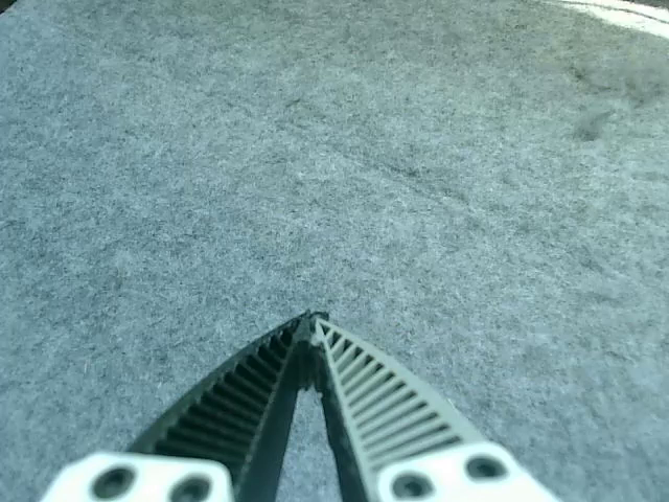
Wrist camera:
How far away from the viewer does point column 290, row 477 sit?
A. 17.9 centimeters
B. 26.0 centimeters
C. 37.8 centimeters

A. 17.9 centimeters

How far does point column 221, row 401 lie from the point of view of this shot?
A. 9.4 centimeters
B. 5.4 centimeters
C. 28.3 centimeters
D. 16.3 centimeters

A. 9.4 centimeters

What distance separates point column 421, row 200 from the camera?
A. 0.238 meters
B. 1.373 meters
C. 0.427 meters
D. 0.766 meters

A. 0.238 meters

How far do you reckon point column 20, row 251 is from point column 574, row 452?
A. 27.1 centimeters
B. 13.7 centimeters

A. 27.1 centimeters

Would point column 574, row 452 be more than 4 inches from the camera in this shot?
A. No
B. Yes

B. Yes

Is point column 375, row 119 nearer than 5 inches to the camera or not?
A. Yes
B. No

B. No

